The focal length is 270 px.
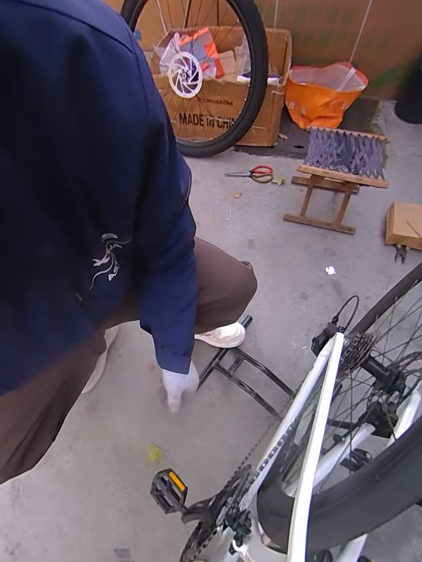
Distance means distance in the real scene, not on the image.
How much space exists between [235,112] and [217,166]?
0.835 ft

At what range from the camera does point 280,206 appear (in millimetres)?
1242

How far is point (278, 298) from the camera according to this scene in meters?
1.064

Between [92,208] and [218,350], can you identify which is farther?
[218,350]

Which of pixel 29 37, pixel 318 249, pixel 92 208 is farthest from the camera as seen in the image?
pixel 318 249

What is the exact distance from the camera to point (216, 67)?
134.4cm

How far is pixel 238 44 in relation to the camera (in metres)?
1.359

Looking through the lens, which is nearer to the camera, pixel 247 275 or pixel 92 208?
pixel 92 208

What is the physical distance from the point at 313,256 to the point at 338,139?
44.5cm

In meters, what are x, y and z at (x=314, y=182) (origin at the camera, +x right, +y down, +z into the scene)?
(0.472, -0.452, 1.242)

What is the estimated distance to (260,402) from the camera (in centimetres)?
85.7

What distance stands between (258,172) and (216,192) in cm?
23.2

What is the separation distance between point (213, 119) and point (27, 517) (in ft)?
5.643

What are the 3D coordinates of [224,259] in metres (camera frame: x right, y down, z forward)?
(0.028, -0.046, 0.582)

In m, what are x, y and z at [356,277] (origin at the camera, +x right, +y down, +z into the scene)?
(0.574, -0.014, 1.072)

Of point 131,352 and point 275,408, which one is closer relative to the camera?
point 275,408

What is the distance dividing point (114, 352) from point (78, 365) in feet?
0.980

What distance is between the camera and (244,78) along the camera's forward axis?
4.075ft

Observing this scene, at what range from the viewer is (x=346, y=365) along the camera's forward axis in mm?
520

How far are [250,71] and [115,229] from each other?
1.349 m

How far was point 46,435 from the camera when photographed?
2.010 feet

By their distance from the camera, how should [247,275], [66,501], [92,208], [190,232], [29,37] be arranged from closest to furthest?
[29,37] < [92,208] < [190,232] < [247,275] < [66,501]

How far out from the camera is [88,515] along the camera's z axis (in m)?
0.805
